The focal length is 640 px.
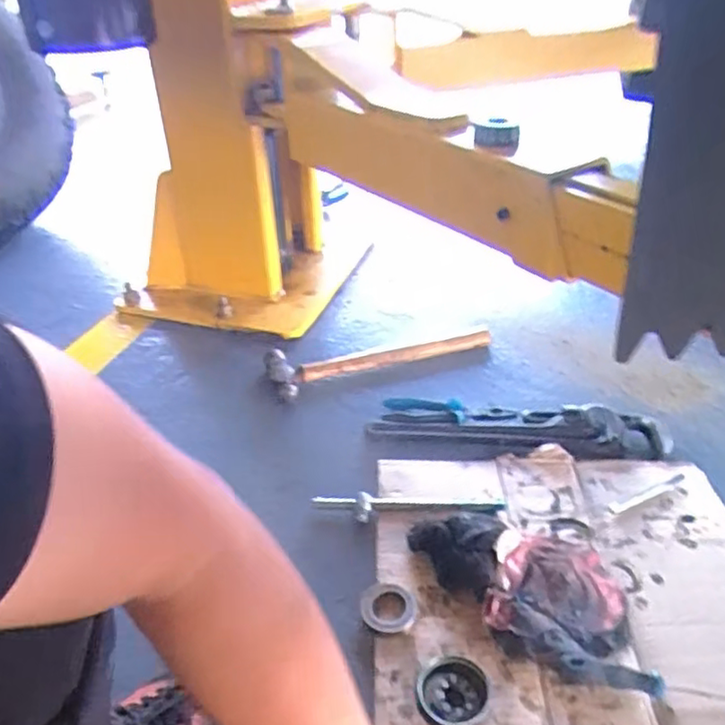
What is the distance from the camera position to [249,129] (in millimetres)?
1118

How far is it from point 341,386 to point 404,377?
0.11 meters

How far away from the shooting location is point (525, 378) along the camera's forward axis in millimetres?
1075

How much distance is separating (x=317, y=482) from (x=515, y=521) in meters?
0.27

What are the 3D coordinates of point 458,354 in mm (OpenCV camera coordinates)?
(168, -13, 1130)

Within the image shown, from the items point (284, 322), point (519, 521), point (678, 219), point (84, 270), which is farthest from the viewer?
point (84, 270)

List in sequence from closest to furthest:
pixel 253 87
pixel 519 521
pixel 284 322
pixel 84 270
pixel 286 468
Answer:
pixel 519 521
pixel 286 468
pixel 253 87
pixel 284 322
pixel 84 270

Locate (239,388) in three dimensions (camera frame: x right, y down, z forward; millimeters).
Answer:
(-206, 43, 1076)

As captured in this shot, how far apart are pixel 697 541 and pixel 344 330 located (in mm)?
680

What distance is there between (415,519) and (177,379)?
0.52 meters

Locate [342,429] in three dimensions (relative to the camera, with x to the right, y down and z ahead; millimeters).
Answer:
(-30, 101, 968)

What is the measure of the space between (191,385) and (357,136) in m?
0.51

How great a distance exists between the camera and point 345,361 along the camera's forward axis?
110.9 cm

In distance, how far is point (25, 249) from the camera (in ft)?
5.05

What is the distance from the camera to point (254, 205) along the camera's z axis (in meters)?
1.44

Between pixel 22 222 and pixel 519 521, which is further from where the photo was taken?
pixel 22 222

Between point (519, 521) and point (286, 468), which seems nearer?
point (519, 521)

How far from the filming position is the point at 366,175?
94.1 centimetres

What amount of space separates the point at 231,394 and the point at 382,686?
552 mm

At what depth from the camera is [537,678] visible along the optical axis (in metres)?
0.65

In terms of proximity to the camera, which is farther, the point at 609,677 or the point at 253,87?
the point at 253,87

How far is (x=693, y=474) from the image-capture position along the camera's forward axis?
85.6 cm

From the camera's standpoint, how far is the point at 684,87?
0.37 metres
